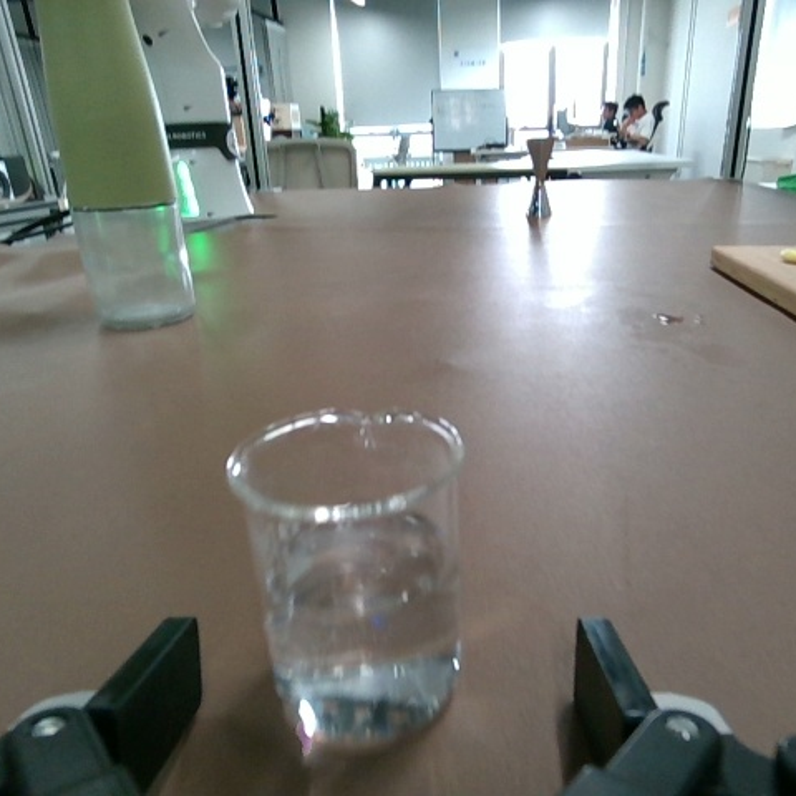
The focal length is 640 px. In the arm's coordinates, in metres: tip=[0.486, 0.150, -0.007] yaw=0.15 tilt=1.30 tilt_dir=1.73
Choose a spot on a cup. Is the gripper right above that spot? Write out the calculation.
Cup: at (345, 493)
Where the gripper would land: (395, 634)
Offset right in the image ~ -0.011 m
Offset up in the image ~ 0.015 m
Image right, in the arm's axes = (cos(yaw), sin(yaw)) = (cos(0.15), sin(0.15)) = (0.989, 0.149)
Image up, in the arm's axes = (-sin(yaw), cos(yaw)) = (-0.149, 0.989)
Move = offset right * image right + offset up * image up = -0.011 * (0.989, 0.149) + 0.015 * (-0.149, 0.989) = (-0.013, 0.013) m
New position = tip + move = (0.486, 0.150) + (-0.013, 0.013) = (0.473, 0.163) m
Length of the move = sqrt((-0.013)**2 + 0.013**2) = 0.018 m
Lined up (within 0.02 m)? 0.018 < 0.02, so yes
